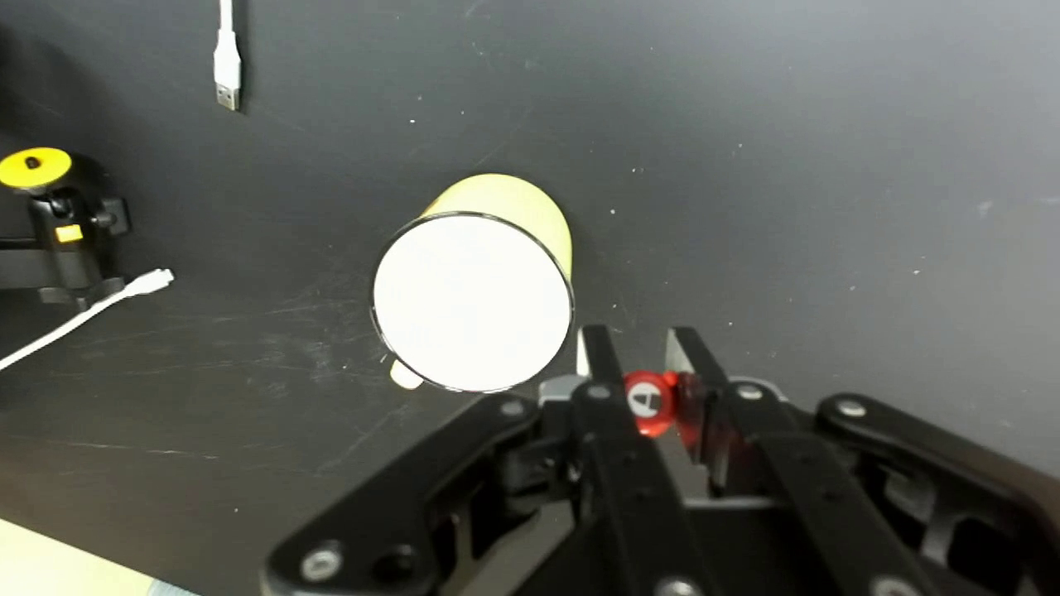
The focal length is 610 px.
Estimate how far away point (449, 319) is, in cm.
28.9
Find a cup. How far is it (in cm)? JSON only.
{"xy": [474, 302], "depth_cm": 28.4}
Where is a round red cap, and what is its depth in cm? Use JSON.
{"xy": [648, 401], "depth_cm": 15.8}
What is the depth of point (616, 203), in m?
0.346
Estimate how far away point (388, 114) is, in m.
0.336
